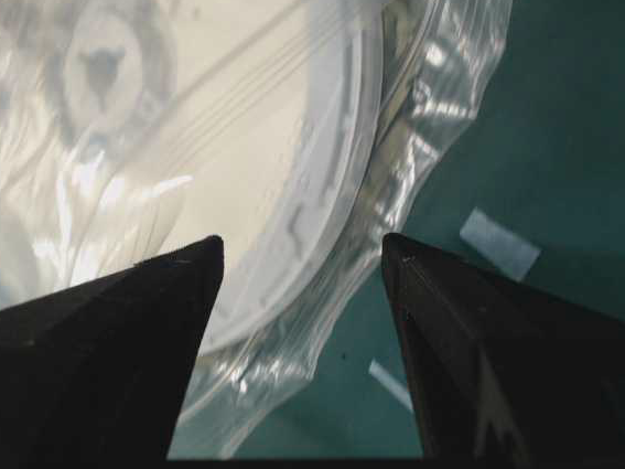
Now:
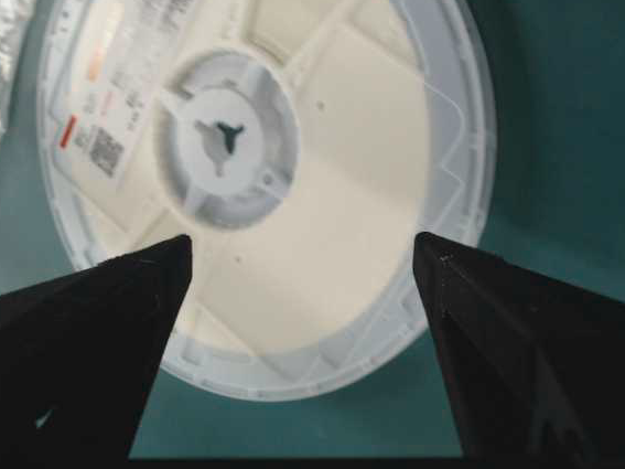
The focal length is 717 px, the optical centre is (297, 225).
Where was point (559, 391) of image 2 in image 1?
on the gripper
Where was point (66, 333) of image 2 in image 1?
on the gripper
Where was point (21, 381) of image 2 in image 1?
on the gripper
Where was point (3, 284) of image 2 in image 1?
out of view
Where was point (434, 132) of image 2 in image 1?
out of view
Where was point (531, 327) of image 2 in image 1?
on the gripper
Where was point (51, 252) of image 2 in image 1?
out of view
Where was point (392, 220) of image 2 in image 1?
out of view
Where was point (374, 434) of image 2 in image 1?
out of view
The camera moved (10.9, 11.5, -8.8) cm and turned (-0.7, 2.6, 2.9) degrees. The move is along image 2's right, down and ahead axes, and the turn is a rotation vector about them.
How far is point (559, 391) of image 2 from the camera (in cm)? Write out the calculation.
Same point in image 1: it moves with the camera, so can't triangulate
Estimated depth: about 7.8 cm
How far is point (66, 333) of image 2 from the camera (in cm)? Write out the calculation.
Same point in image 1: it moves with the camera, so can't triangulate
Estimated depth: about 9.9 cm
